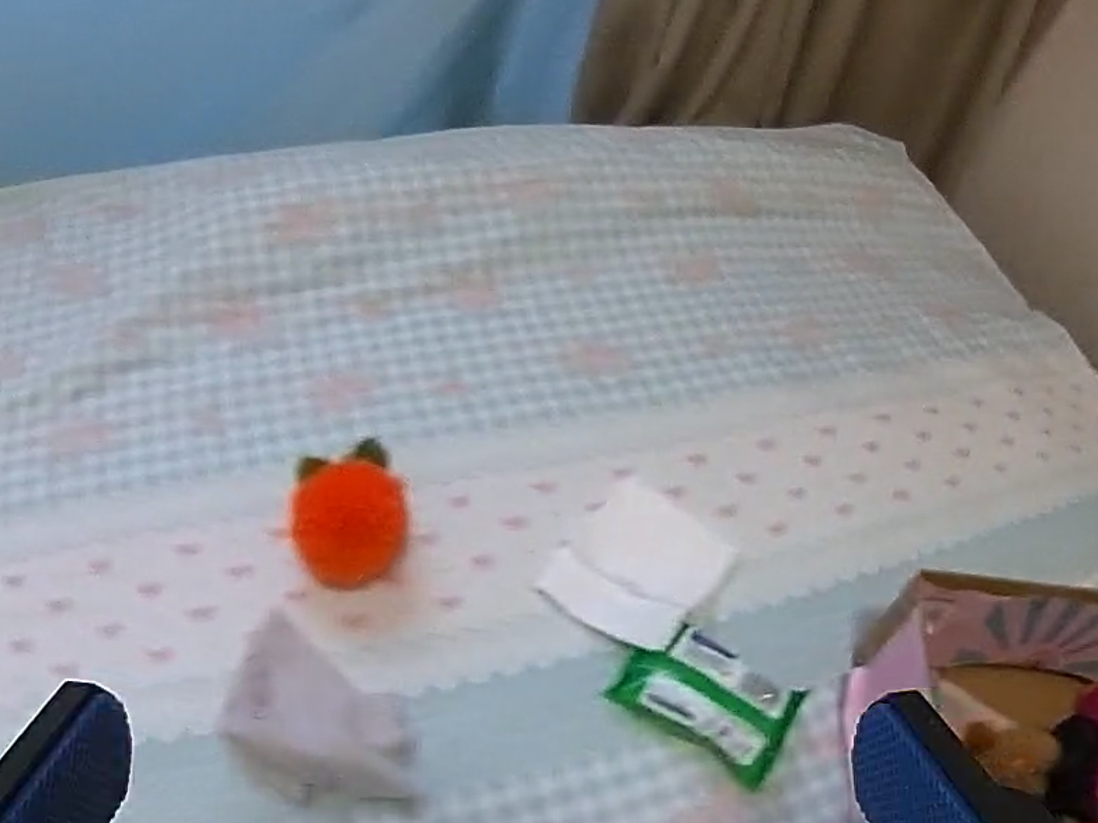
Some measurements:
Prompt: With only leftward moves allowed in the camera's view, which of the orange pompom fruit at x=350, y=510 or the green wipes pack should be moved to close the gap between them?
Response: the green wipes pack

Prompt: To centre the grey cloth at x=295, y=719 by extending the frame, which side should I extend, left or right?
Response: left

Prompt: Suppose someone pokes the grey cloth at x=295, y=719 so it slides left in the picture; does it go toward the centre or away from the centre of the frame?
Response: away from the centre

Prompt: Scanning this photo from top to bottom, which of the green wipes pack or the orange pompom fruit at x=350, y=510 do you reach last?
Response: the green wipes pack

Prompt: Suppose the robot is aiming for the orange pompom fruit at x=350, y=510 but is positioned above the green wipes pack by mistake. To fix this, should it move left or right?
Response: left

